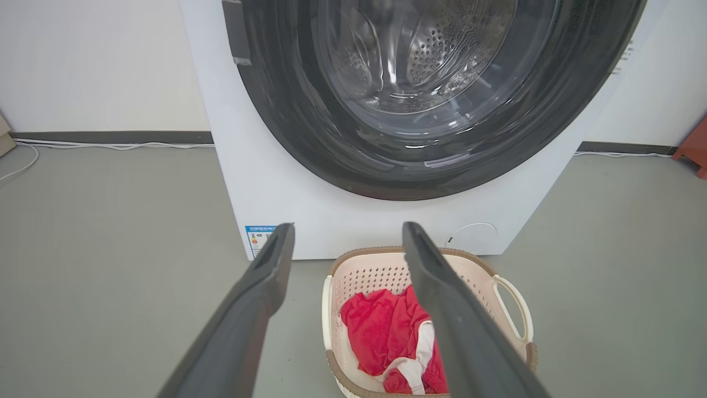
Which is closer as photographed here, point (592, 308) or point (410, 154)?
point (410, 154)

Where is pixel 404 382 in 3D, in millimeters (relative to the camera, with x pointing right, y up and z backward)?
(76, -244, -378)

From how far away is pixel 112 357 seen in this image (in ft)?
1.455

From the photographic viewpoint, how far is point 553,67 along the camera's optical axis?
1.263 feet

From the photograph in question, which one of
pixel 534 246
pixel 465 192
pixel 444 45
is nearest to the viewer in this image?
pixel 444 45

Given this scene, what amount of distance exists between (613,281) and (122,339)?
113.1 centimetres

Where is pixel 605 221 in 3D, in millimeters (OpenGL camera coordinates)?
(859, -40, -879)

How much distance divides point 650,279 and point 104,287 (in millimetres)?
1358

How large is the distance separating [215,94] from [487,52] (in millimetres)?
395

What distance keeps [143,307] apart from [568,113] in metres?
0.821

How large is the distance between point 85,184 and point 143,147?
0.692 ft

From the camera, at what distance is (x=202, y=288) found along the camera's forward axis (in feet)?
1.837

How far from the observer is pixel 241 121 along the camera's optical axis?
1.248ft

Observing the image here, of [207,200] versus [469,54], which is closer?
[469,54]

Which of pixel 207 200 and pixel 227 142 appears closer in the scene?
pixel 227 142

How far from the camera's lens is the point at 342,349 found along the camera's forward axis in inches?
18.86

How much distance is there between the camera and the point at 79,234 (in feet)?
2.008

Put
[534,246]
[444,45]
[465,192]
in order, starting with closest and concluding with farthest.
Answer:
[444,45] < [465,192] < [534,246]

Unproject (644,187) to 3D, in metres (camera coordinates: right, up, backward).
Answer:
(1.235, 0.097, -1.075)

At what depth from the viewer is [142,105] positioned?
837mm

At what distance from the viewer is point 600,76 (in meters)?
0.370

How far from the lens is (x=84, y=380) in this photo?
412mm

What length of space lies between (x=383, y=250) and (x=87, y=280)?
1.990 ft
